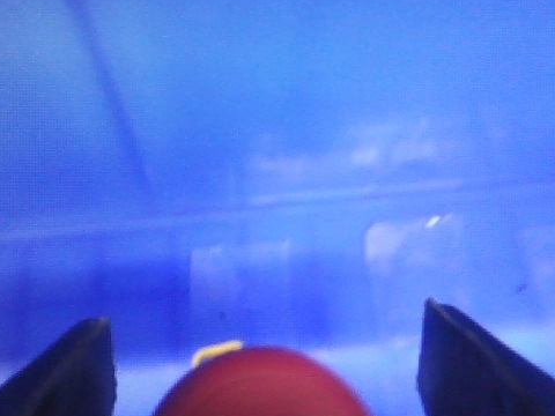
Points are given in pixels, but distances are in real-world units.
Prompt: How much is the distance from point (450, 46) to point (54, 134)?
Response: Between point (450, 46) and point (54, 134), the distance is 88 millimeters.

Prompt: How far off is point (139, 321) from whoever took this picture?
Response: Judging by eye, point (139, 321) is 174 millimeters from the camera.

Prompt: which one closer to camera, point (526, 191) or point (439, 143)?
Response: Comparing how far point (526, 191) and point (439, 143) are from the camera, the nearer is point (439, 143).

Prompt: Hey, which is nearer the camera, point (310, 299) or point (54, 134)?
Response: Checking point (310, 299) against point (54, 134), the one with less depth is point (54, 134).

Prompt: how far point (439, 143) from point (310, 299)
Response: In the real scene, point (439, 143) and point (310, 299) are separated by 62 millimeters, point to point.

